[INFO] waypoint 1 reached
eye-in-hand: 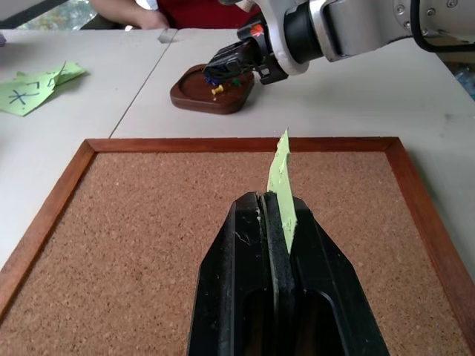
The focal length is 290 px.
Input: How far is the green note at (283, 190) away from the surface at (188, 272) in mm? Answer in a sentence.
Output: Between the green note at (283, 190) and the surface at (188, 272), the distance is 134 mm.
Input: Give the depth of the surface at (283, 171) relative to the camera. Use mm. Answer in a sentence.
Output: The camera's distance to the surface at (283, 171) comes out to 86 mm.
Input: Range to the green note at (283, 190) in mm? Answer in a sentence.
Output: The z-distance from the camera to the green note at (283, 190) is 81 mm.
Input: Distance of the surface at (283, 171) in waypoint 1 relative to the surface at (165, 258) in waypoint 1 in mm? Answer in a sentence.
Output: The straight-line distance between the surface at (165, 258) in waypoint 1 and the surface at (283, 171) in waypoint 1 is 141 mm.
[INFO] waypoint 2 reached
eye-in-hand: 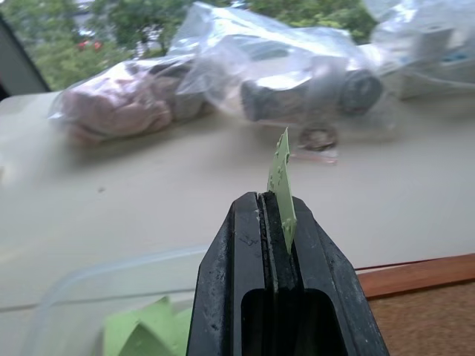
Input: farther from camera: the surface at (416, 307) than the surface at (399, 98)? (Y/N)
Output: N.
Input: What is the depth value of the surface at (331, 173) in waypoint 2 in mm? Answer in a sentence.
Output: The distance between the lens and the surface at (331, 173) in waypoint 2 is 296 mm.
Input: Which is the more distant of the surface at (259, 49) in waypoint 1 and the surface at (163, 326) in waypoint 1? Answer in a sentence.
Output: Between the surface at (163, 326) in waypoint 1 and the surface at (259, 49) in waypoint 1, the one that lies farther from the camera is the surface at (259, 49) in waypoint 1.
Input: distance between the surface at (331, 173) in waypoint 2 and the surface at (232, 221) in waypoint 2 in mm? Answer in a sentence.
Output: Measured in 3D, the distance from the surface at (331, 173) in waypoint 2 to the surface at (232, 221) in waypoint 2 is 242 mm.
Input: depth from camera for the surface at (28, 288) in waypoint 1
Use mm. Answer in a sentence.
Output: The z-distance from the camera to the surface at (28, 288) in waypoint 1 is 189 mm.
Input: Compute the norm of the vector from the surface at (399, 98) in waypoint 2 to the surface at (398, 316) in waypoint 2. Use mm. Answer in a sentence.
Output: The 3D distance between the surface at (399, 98) in waypoint 2 and the surface at (398, 316) in waypoint 2 comes to 278 mm.
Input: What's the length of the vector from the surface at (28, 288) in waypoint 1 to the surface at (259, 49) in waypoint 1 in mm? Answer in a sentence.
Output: Between the surface at (28, 288) in waypoint 1 and the surface at (259, 49) in waypoint 1, the distance is 254 mm.
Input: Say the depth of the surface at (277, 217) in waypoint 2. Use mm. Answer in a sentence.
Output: From where the picture was taken, the surface at (277, 217) in waypoint 2 is about 78 mm away.
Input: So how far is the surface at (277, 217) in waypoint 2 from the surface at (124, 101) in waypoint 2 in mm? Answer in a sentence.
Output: Taking depth into account, the surface at (277, 217) in waypoint 2 and the surface at (124, 101) in waypoint 2 are 338 mm apart.
